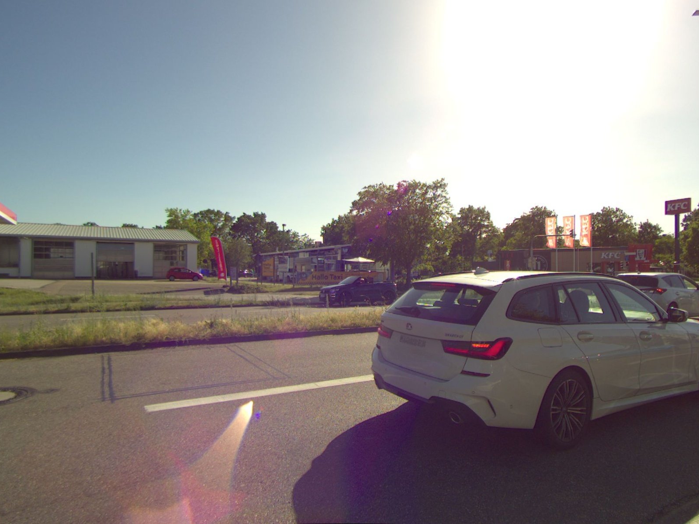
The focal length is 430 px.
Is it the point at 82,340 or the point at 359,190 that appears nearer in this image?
the point at 82,340

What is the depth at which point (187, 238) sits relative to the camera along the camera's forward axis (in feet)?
178

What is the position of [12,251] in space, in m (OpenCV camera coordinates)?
(-35.74, -1.09, 45.72)

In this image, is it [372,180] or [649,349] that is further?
[372,180]

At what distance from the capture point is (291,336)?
891cm

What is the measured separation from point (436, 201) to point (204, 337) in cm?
2754

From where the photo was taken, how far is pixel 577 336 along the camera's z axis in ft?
12.4

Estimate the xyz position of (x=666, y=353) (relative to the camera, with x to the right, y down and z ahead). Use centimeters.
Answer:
(328, 91, 444)

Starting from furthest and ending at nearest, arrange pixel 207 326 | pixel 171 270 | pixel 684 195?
1. pixel 684 195
2. pixel 171 270
3. pixel 207 326

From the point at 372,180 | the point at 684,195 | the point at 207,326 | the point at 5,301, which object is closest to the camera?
the point at 207,326

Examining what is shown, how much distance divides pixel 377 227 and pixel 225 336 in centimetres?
2298

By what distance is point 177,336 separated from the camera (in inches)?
319

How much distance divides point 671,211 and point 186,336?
9608cm

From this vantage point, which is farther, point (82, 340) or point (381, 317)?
point (82, 340)

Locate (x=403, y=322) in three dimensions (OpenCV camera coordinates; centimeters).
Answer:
(49, 54, 392)

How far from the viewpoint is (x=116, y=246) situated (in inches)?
2003

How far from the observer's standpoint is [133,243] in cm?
5155

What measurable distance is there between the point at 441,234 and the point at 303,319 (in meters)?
25.7

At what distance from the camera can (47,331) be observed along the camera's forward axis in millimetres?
7474

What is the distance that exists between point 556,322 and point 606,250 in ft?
266

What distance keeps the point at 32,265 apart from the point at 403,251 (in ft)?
135

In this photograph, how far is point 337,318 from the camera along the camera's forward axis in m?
10.1

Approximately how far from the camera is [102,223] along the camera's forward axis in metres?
58.6
